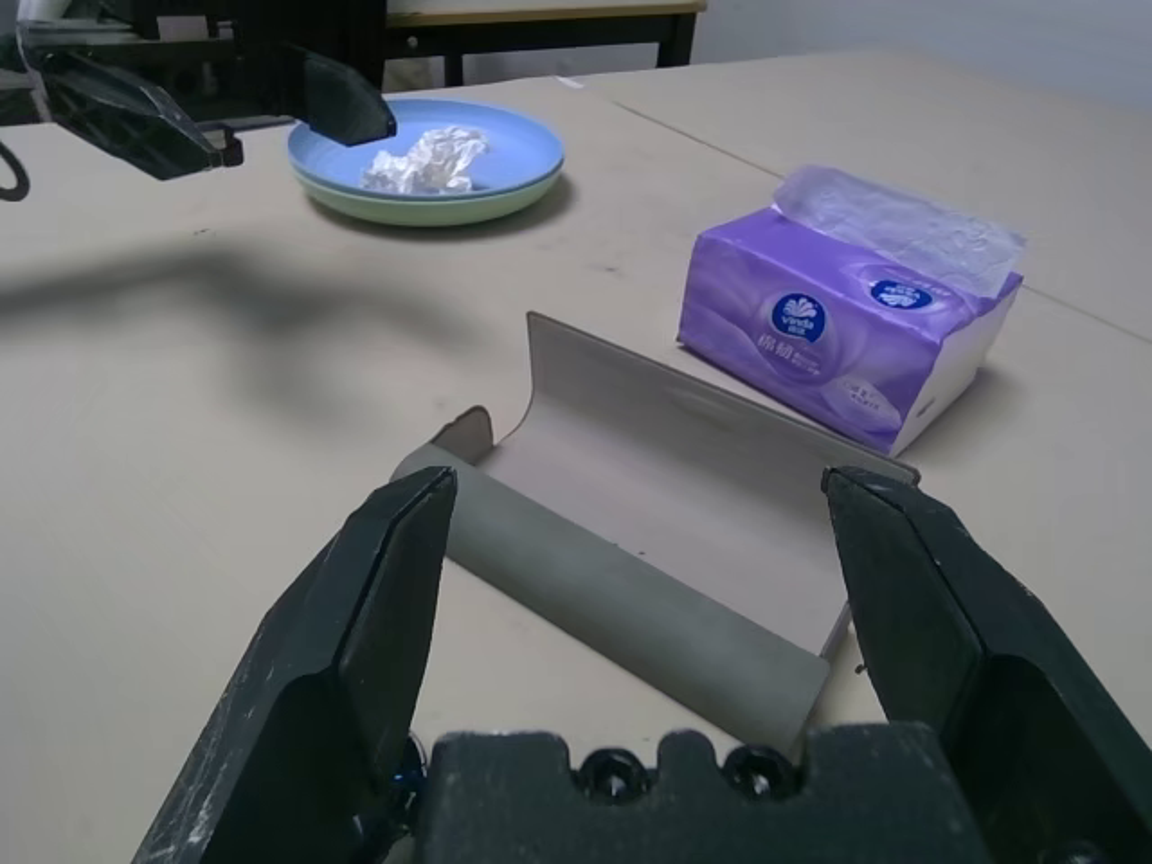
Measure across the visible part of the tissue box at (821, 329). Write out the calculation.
True span ≈ 13.4 cm
Endpoints: (686, 293), (975, 370)
Span in the image = √((975 − 686)² + (370 − 293)²) = 299 px
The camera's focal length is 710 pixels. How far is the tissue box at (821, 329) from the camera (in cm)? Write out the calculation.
Depth = focal length × true span / span in the image = 710 × 13.4 / 299 = 31.8 cm
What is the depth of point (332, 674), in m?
0.08
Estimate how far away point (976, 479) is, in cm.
29.6
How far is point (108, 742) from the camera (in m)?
0.19
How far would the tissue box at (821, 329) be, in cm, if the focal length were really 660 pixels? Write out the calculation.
Depth = focal length × true span / span in the image = 660 × 13.4 / 299 = 29.6 cm
